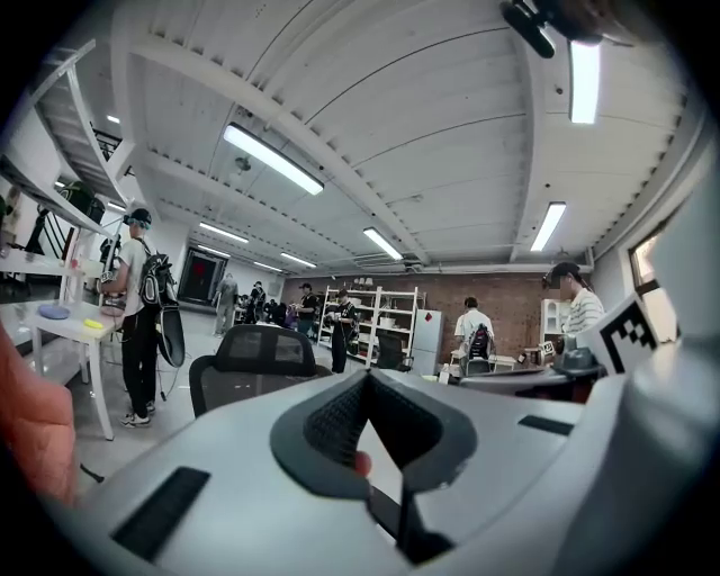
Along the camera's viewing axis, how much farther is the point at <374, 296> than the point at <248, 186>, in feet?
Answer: 7.4 ft
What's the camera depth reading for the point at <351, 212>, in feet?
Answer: 9.2 ft
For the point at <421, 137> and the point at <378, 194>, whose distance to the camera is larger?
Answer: the point at <378, 194>
